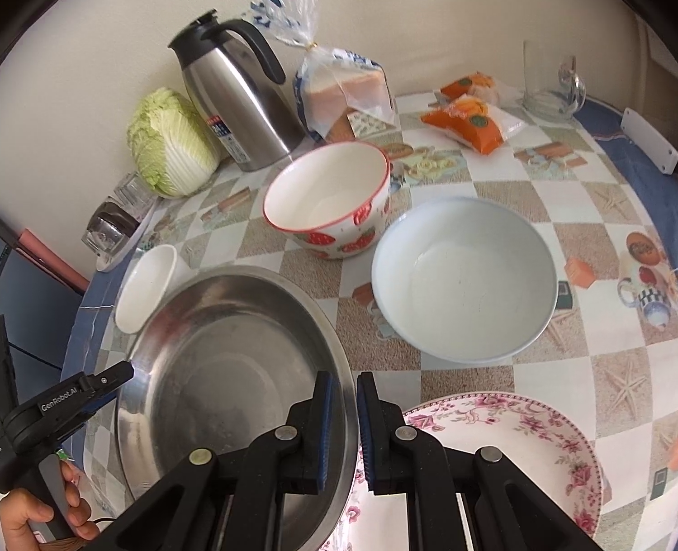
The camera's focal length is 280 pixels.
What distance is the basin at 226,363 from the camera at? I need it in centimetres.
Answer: 19.8 centimetres
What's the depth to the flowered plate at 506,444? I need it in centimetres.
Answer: 12.3 centimetres
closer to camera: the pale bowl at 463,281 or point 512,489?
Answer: point 512,489
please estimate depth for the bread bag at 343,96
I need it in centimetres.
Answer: 28.7 centimetres
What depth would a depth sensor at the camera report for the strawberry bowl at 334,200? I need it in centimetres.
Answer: 28.9 centimetres
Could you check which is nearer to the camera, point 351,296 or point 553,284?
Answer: point 553,284
